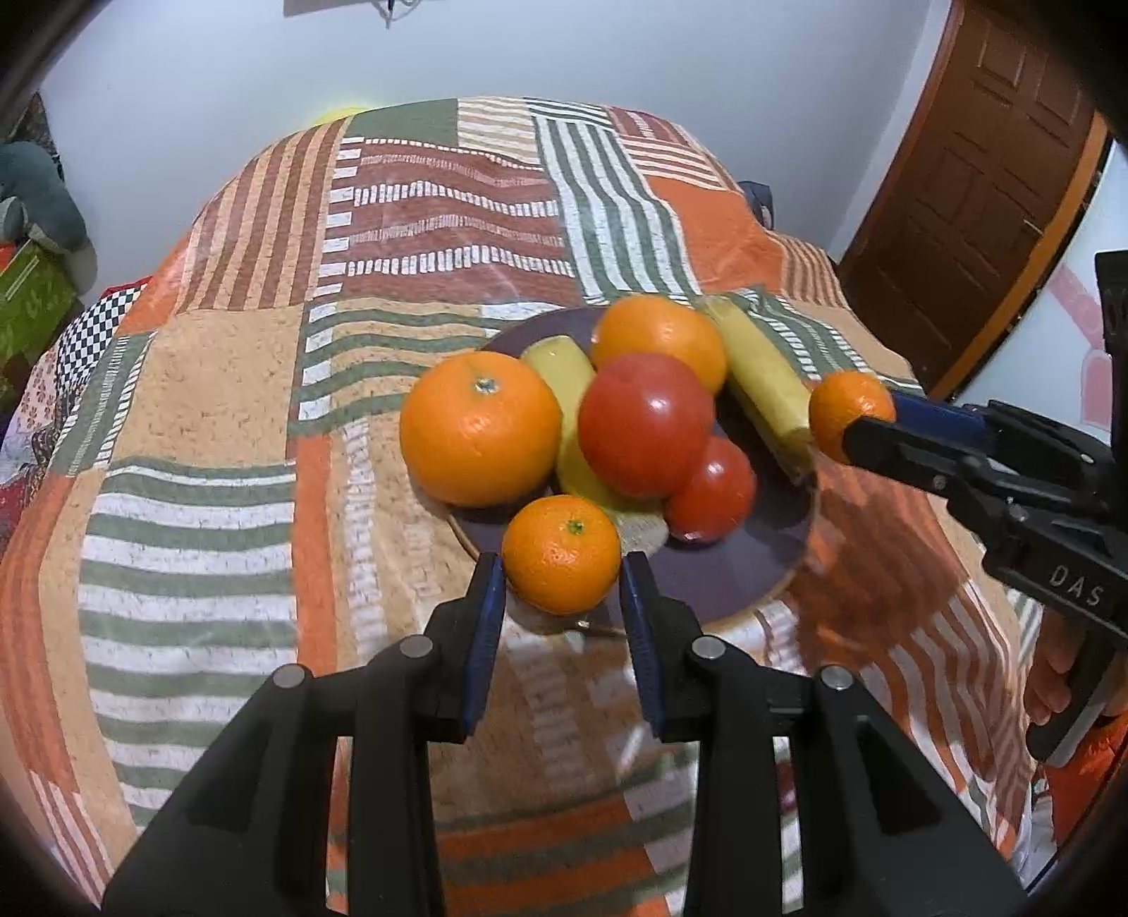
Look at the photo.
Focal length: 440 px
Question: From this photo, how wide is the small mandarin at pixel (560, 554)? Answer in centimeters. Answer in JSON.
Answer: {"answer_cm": 3.3}

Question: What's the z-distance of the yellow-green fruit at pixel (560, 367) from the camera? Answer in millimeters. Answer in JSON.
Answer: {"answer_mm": 201}

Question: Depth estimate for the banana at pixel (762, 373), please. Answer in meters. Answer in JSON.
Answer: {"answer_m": 0.200}

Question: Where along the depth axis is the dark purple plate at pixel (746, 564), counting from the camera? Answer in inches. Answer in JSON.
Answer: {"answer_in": 7.1}

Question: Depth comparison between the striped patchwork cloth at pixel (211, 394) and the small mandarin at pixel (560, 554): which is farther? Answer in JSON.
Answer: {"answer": "striped patchwork cloth"}

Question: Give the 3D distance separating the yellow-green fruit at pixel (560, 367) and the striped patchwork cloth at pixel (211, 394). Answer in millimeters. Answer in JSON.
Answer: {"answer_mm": 206}

